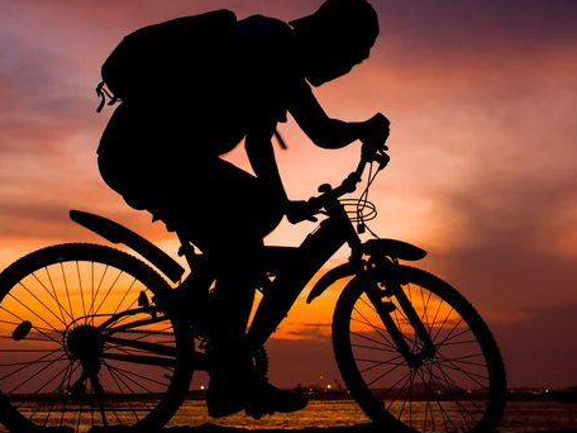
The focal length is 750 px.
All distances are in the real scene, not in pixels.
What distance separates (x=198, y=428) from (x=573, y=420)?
78.8 metres

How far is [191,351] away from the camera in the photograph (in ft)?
16.0

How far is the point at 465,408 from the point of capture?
506cm

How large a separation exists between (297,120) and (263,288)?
1.12 meters

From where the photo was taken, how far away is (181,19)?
4.54 m

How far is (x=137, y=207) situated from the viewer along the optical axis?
4805mm

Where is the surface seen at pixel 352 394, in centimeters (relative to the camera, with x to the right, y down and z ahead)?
(44, 121, 511)

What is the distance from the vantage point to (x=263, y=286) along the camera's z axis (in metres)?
4.94

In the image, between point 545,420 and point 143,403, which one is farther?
point 545,420

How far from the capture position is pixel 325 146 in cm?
480

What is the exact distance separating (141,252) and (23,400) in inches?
51.7

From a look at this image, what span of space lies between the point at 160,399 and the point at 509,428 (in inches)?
2128

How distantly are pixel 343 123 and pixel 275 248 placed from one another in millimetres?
931

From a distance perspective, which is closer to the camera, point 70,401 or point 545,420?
point 70,401

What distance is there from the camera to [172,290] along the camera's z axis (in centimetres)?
492

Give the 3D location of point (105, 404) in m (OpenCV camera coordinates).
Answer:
(-1.23, 1.26, 4.97)

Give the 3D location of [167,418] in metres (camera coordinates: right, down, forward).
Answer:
(-0.79, 1.32, 4.86)

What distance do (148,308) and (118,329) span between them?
10.5 inches

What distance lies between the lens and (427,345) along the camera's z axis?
5312 millimetres

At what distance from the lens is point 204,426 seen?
194 inches
